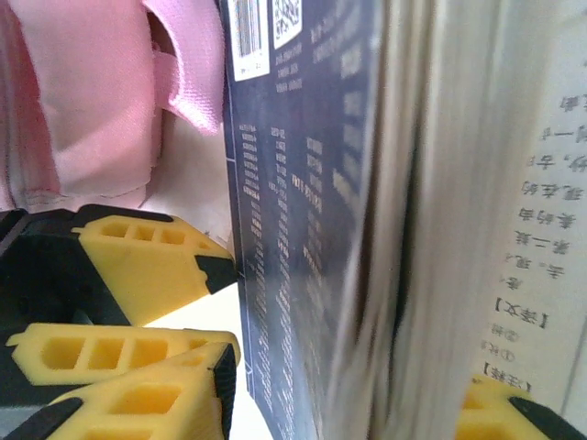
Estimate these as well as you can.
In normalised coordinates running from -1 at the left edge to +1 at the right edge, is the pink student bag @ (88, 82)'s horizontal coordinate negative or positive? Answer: negative
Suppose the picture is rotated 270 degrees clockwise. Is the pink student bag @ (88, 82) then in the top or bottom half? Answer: bottom
